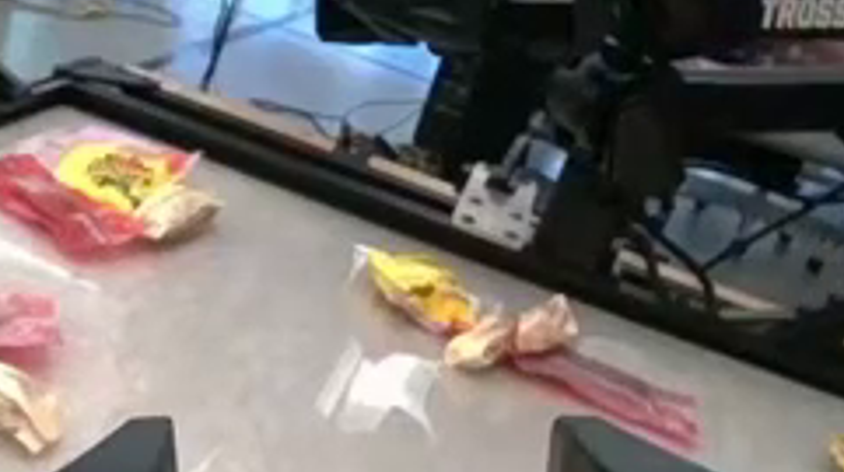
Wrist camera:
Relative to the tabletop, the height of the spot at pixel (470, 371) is 0 millimeters.
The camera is 232 millimeters above the tabletop.
